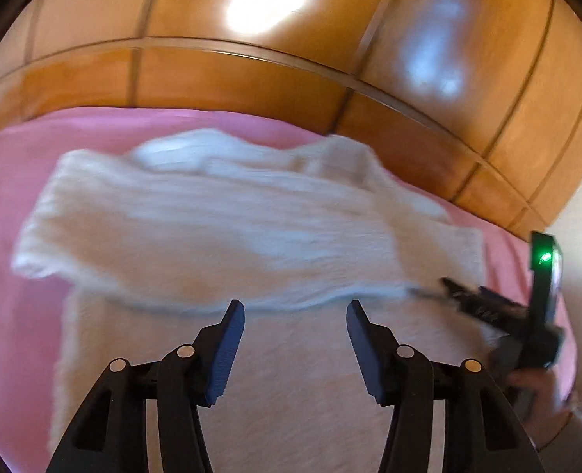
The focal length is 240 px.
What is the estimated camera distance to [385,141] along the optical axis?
0.417 metres

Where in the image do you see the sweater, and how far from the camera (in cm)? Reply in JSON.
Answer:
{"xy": [226, 236], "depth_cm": 18.0}

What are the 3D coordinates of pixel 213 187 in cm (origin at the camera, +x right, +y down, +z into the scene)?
(-7.0, -4.5, 20.8)

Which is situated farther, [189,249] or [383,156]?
[383,156]

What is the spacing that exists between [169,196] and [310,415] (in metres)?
0.202

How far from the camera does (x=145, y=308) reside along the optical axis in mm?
125

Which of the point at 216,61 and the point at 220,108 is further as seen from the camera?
the point at 220,108

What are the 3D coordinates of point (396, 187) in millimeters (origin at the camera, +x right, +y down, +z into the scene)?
(145, -69, 304)

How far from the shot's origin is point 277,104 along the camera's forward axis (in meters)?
0.370

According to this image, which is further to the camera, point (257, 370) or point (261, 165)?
point (261, 165)

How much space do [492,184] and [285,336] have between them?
26.73 inches

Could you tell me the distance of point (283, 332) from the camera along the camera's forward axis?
0.474ft

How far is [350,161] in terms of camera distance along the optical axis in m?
0.285

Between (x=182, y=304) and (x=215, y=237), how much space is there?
2.39 inches

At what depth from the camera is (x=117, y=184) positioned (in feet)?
0.600

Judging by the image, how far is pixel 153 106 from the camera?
34.6 centimetres

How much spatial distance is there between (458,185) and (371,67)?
0.364 metres

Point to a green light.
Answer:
[544,257]

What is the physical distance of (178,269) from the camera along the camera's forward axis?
0.153 meters
